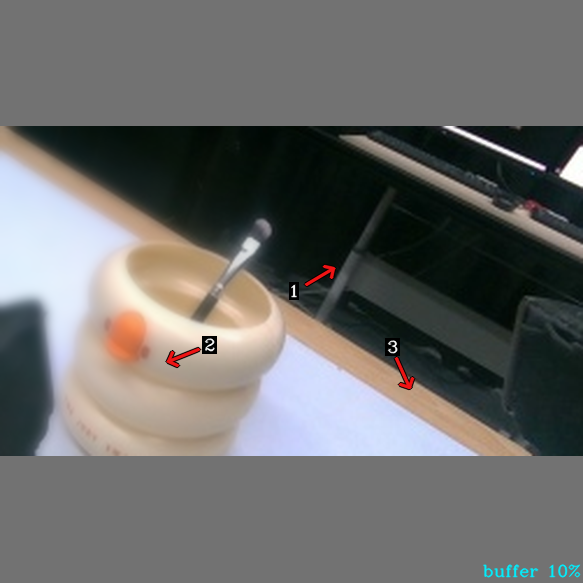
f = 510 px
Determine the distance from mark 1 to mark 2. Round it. Roughly 2.0 meters
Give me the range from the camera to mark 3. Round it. Roughly 0.5 meters
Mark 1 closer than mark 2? No
